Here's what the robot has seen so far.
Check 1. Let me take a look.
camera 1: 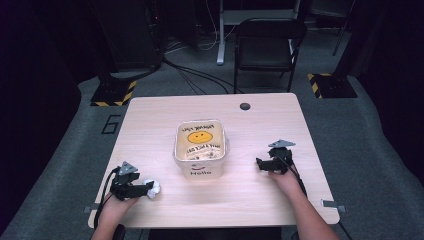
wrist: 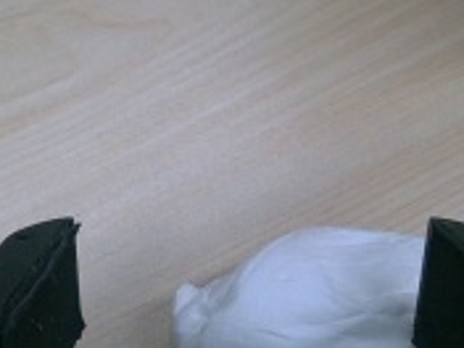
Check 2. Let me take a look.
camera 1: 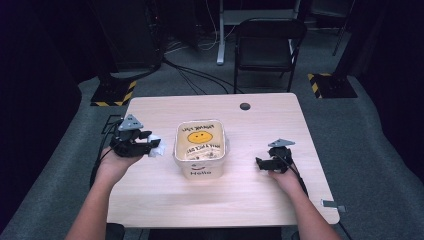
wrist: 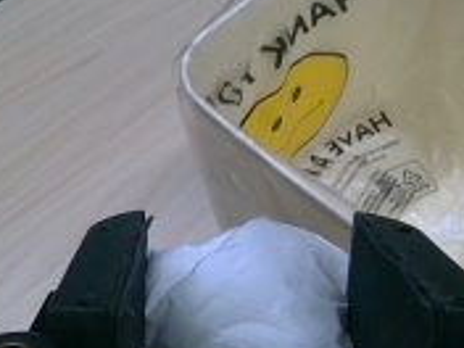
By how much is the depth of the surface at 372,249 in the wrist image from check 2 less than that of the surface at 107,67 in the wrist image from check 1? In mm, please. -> 78mm.
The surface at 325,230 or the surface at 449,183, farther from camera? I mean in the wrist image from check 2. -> The surface at 449,183.
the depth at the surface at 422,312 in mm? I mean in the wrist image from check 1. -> 94mm.
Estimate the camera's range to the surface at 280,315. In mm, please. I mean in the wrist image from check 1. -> 95mm.
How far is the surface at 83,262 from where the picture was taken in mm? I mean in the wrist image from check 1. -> 142mm.
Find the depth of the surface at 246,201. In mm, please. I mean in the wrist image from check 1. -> 153mm.
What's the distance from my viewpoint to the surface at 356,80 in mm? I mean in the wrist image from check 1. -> 174mm.
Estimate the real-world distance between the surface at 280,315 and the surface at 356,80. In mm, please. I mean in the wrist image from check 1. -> 98mm.
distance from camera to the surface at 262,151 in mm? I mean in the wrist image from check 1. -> 160mm.
